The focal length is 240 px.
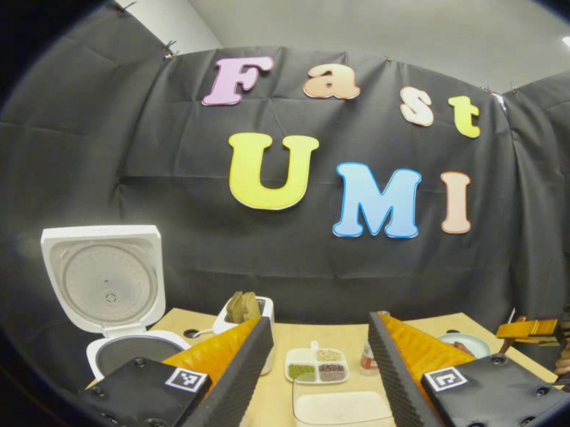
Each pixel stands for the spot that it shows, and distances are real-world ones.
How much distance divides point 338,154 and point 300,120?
0.242m

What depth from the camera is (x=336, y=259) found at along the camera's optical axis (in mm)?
922

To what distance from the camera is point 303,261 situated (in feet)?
3.055

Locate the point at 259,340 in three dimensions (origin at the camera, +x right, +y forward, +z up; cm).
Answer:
(-1.8, 12.0, -8.6)

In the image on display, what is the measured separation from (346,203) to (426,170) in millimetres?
427

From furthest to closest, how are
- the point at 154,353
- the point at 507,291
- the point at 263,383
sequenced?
the point at 507,291 → the point at 263,383 → the point at 154,353

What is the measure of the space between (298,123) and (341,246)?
631 mm

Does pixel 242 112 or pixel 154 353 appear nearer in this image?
pixel 154 353

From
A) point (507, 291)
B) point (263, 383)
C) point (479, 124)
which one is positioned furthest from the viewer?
point (479, 124)

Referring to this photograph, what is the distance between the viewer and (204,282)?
3.084 ft

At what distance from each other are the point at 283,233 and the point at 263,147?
416mm

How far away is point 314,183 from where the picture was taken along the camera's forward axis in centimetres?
93.7

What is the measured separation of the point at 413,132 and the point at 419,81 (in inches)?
15.20

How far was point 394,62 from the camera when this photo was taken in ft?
2.939

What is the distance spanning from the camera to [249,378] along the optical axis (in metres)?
0.090

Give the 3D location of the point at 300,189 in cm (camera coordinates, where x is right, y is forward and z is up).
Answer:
(6.1, 93.9, 11.3)

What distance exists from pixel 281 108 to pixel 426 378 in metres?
1.091

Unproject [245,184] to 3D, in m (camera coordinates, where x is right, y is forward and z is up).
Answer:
(-0.164, 0.943, 0.134)

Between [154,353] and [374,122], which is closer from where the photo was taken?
[154,353]

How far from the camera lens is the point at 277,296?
3.074 ft

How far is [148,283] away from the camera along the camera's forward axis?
16.76 inches

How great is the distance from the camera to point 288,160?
0.951 meters
